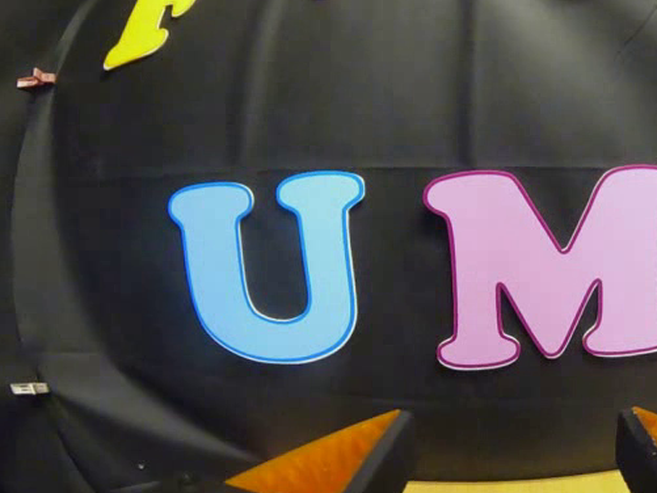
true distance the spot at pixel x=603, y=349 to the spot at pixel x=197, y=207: 67 cm.
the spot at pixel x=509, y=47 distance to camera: 48 cm.
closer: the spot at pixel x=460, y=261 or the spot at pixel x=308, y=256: The spot at pixel x=460, y=261.
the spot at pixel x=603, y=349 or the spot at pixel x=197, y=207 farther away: The spot at pixel x=197, y=207.
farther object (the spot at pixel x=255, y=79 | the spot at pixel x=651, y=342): The spot at pixel x=255, y=79.
